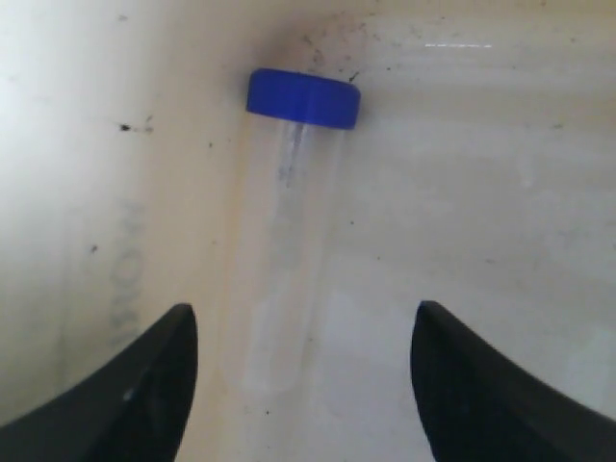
How far away does the blue-capped tube near (x=294, y=221) sit from the point where this was shot? -> approximately 0.17 m
How far away does point (x=586, y=65) sit from the point where this was shot? -> approximately 0.13 m
How far away does point (x=338, y=420) sit from the point where this was shot? -> approximately 0.17 m
How far away does point (x=309, y=235) sit from the point where this was shot? -> approximately 0.17 m
How far away does point (x=72, y=321) sit from the point where this was shot? -> approximately 0.11 m
How far away does point (x=493, y=17) sit from the point where this was shot? -> approximately 0.14 m
